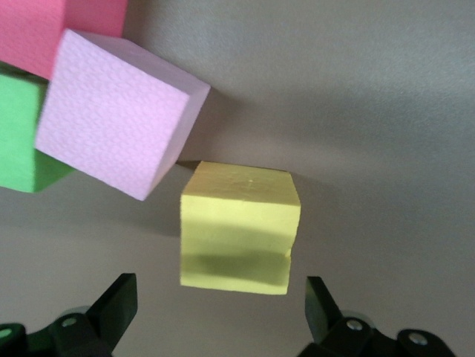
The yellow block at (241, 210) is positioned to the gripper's right.
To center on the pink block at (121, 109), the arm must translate left.
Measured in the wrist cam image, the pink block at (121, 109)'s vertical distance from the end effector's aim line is 9.8 centimeters up.
